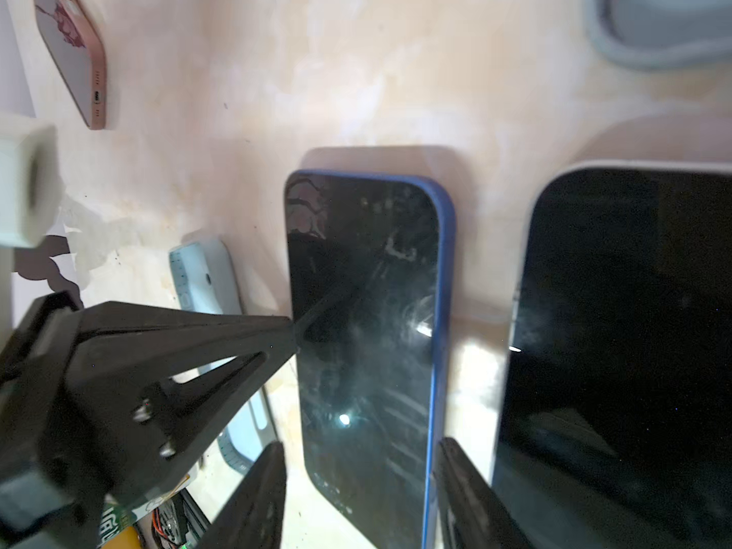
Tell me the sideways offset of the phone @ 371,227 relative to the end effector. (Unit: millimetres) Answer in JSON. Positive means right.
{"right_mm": 2}
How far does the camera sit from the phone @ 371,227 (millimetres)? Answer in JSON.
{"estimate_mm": 111}
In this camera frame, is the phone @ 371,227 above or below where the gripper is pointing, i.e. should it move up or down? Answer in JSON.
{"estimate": "up"}
